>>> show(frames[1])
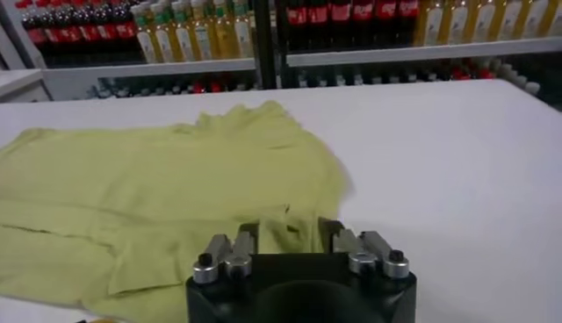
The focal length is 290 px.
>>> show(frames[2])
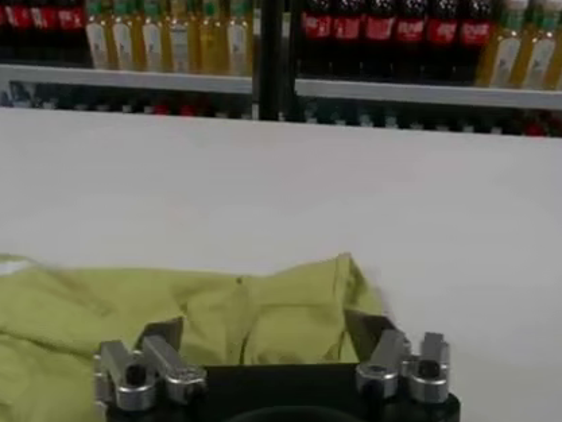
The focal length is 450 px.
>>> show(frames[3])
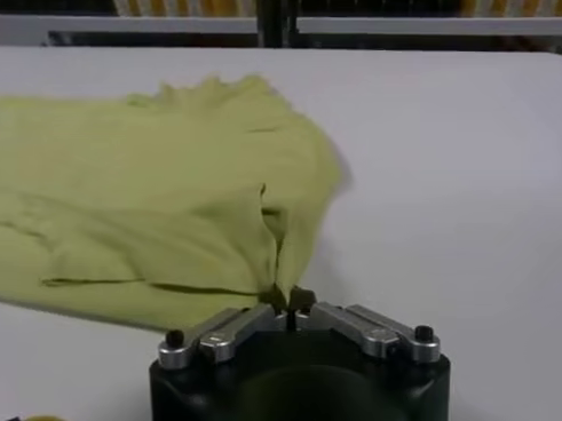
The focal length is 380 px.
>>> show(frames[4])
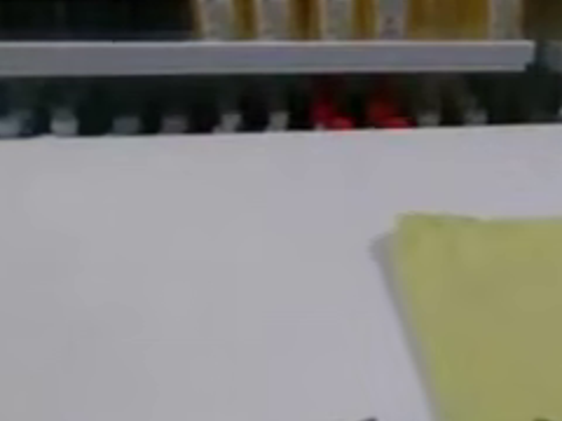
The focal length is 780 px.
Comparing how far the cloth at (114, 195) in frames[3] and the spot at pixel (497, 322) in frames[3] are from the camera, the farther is the cloth at (114, 195) in frames[3].
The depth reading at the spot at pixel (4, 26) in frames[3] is 1.132 metres.
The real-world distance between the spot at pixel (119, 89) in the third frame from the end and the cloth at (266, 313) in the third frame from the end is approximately 1.243 metres.
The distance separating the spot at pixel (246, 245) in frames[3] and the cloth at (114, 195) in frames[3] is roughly 0.135 metres.
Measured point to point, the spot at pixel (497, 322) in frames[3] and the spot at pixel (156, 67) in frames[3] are 0.537 metres apart.
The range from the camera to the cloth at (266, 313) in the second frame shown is 0.315 metres.
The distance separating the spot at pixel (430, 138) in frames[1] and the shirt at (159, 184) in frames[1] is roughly 0.357 metres.
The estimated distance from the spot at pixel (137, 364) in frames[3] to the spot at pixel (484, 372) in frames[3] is 0.190 metres.
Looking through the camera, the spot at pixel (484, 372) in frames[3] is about 0.203 metres away.
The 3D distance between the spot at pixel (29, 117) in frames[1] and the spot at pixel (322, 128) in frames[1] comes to 0.572 metres.
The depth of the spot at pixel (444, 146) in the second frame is 0.601 metres.
